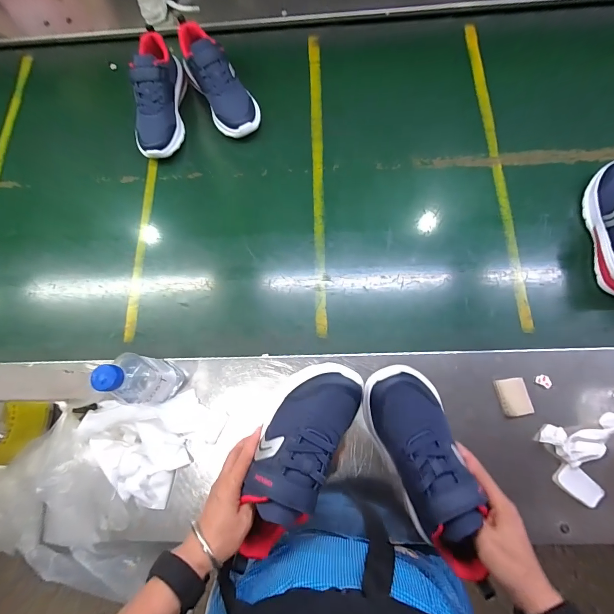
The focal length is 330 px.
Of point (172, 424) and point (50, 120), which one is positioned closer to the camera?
point (172, 424)

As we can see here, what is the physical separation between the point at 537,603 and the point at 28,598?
1.58 meters

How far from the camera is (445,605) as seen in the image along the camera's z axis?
0.36 meters

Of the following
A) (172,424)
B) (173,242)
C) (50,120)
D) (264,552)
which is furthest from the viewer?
(50,120)

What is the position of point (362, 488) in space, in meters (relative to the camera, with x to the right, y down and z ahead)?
(0.104, 0.343, 0.624)

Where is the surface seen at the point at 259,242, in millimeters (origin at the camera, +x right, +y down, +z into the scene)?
(-92, -125, 627)

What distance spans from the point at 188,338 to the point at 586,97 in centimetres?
95.5

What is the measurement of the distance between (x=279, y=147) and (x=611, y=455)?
0.77 meters

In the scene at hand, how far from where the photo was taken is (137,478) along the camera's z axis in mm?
485

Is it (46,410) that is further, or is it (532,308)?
(532,308)

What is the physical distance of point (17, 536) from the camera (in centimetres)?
45.5

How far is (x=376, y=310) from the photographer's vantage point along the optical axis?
0.58 metres

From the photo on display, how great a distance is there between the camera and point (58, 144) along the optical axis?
69.0 cm

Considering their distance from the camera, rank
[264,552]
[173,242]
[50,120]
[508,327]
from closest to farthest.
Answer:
[264,552]
[508,327]
[173,242]
[50,120]

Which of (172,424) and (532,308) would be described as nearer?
(172,424)

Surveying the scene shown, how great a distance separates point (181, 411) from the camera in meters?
0.51

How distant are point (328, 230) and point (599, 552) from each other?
1.35m

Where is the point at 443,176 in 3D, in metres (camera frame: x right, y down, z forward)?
(0.268, -0.257, 0.647)

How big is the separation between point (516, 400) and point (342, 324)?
0.29 metres

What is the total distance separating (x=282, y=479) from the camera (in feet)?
1.19

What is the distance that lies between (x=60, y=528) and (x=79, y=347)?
278 mm

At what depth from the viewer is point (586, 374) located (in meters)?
0.51

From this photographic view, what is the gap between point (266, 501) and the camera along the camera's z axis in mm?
353
